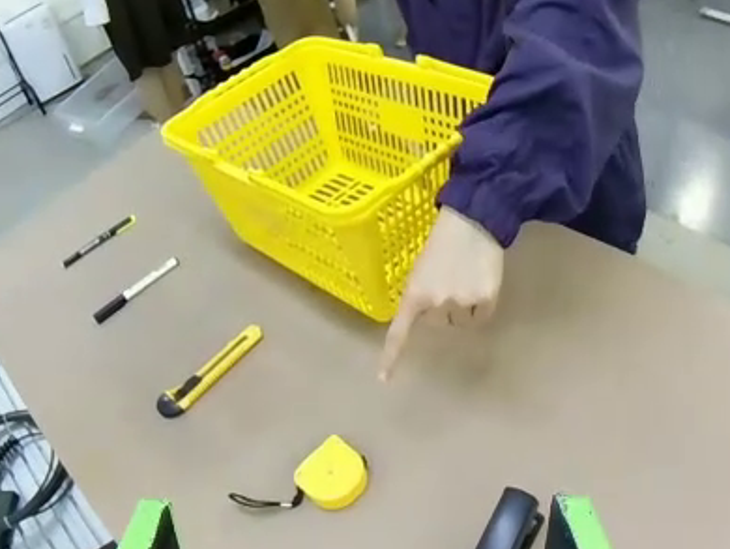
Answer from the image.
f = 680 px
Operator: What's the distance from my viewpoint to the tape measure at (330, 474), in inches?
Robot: It's roughly 23.0 in from the lens.
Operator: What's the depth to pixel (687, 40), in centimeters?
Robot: It's roughly 285.4 cm from the lens.
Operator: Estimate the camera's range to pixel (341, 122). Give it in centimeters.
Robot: I'd say 91.2 cm.
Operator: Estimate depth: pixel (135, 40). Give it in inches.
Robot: The depth is 88.9 in.
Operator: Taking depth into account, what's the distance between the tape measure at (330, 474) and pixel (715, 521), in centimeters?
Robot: I'd say 33.8 cm.
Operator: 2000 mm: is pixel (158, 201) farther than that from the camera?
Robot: no
